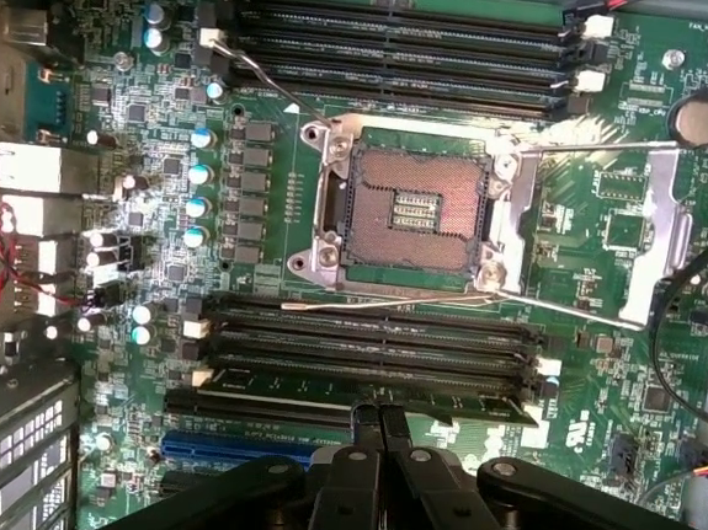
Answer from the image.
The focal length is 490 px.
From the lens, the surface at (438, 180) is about 20.6 cm away.
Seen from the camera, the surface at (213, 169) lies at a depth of 20.6 cm.
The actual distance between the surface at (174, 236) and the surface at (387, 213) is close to 9.3 cm.
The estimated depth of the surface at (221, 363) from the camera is 20.9 cm.
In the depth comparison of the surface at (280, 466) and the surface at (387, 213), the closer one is the surface at (280, 466).
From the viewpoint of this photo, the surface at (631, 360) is 21.7 cm away.
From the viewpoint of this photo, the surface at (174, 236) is 21.0 cm away.
